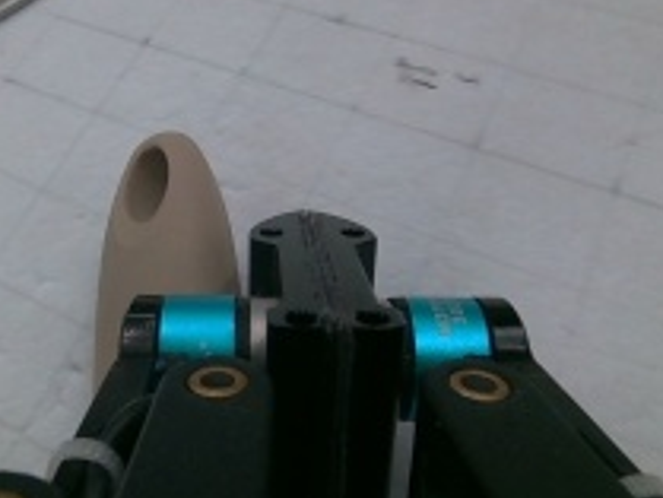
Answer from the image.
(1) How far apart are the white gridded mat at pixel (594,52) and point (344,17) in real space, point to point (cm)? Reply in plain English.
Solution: approx 4.8 cm
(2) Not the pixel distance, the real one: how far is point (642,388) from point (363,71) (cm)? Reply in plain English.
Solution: It comes to 7.3 cm.
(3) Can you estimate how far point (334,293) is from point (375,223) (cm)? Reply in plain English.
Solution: approx 4.4 cm
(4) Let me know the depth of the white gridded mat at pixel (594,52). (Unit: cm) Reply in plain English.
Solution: It's 13.5 cm away.
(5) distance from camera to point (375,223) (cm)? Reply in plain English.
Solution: 12.1 cm, roughly.
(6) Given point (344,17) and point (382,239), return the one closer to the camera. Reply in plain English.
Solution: Should be point (382,239).
